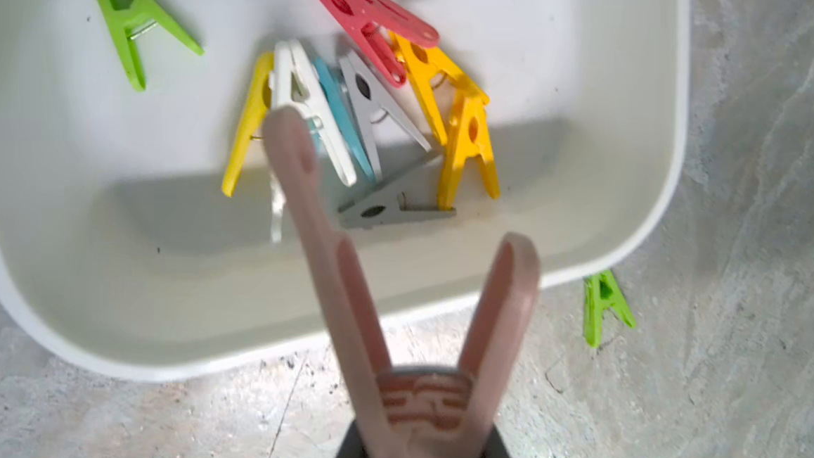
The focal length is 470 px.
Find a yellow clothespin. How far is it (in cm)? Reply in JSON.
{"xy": [262, 71], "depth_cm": 19.5}
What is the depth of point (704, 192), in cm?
28.3
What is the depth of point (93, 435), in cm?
21.5
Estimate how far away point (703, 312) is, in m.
0.298
